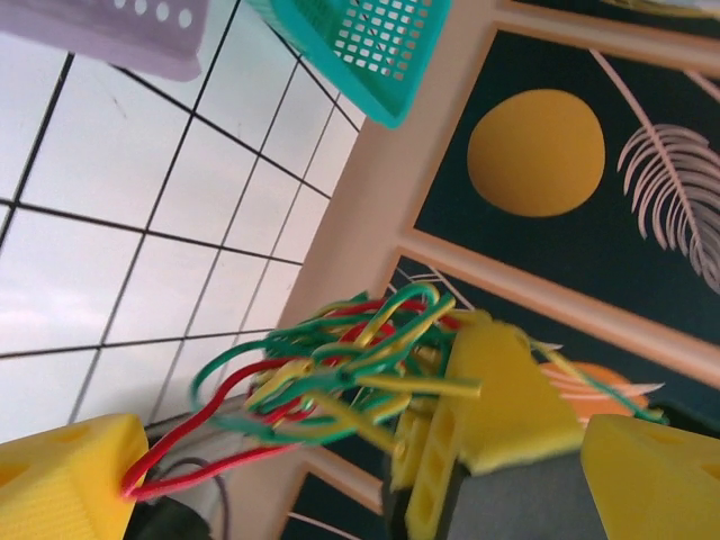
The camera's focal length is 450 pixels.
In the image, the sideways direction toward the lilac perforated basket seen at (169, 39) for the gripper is left.
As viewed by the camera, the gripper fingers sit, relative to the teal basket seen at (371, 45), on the left.
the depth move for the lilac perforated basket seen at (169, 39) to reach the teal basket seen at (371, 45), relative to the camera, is farther
